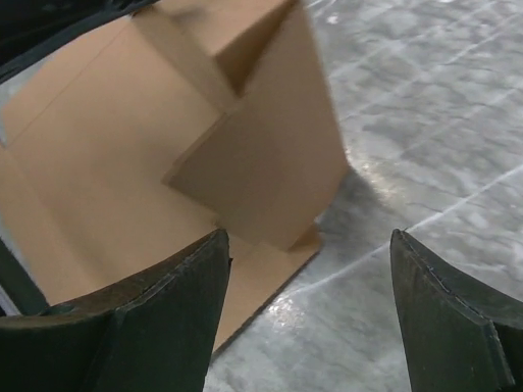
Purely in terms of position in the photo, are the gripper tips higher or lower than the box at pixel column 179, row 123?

lower

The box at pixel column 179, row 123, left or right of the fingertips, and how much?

left: 8.9 centimeters

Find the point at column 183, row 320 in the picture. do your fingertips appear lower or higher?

higher

